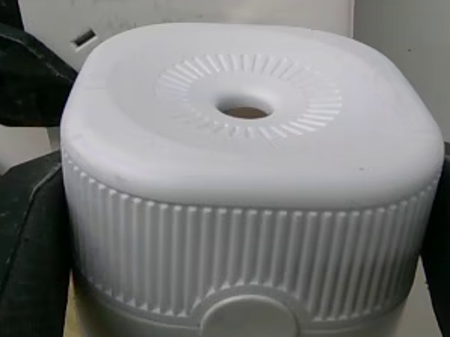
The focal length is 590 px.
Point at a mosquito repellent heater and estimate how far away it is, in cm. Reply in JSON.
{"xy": [251, 201], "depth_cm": 7.2}
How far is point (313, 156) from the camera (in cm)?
7.7
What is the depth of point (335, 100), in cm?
9.4
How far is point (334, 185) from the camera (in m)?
0.073
